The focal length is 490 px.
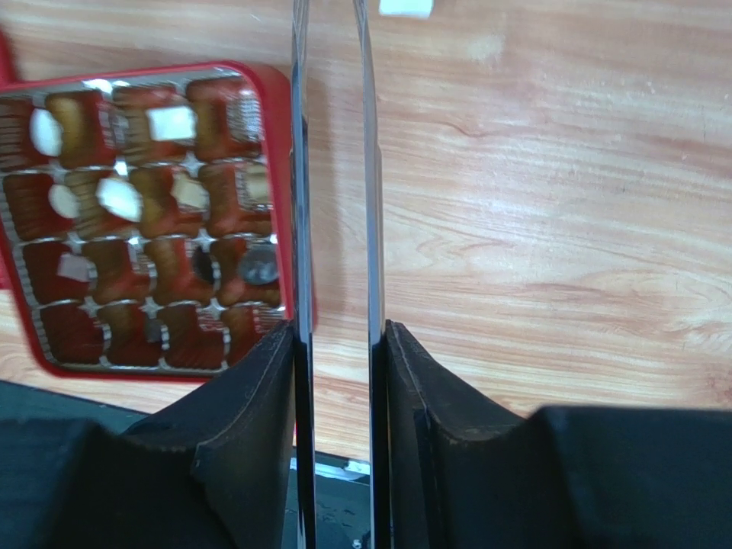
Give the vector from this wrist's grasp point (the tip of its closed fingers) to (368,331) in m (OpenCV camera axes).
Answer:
(0.010, 0.022, 0.190)

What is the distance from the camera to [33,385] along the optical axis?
1.303 ft

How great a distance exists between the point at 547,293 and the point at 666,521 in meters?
0.299

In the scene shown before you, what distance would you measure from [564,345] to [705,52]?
17.9 centimetres

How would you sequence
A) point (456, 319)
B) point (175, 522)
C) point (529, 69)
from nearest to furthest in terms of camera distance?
point (175, 522)
point (529, 69)
point (456, 319)

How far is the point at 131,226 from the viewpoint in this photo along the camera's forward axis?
309 mm

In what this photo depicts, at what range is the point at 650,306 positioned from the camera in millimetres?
309

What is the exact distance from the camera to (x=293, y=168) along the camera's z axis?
0.901 feet

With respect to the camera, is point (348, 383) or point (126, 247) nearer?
point (126, 247)

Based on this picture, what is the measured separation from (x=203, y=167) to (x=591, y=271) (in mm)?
240

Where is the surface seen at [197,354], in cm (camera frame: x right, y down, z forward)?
(-10.9, 5.2, 31.1)

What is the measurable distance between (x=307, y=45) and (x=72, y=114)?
0.483ft

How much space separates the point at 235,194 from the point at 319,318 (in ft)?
0.344

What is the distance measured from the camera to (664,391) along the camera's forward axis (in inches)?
12.87

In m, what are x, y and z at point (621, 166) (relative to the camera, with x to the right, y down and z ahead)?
(0.143, -0.061, 0.283)

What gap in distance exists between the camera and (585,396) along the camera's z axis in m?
0.335

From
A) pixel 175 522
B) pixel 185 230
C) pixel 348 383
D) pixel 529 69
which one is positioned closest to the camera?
pixel 175 522

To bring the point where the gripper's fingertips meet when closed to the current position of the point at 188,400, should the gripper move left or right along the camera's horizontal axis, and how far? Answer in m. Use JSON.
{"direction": "left", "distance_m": 0.022}

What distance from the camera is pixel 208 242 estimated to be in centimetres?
28.4

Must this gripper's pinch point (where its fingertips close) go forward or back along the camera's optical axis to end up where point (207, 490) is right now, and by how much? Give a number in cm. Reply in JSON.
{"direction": "back", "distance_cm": 9.8}

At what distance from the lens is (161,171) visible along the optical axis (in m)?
0.283

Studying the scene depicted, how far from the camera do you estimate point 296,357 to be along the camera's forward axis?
0.122 meters

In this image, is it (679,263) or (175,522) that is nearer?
(175,522)

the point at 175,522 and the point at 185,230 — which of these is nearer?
the point at 175,522

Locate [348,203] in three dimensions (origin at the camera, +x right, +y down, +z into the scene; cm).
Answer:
(-1.2, -4.5, 31.0)

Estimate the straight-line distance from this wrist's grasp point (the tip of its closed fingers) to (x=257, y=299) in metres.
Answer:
0.158

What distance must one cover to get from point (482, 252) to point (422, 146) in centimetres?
7.6
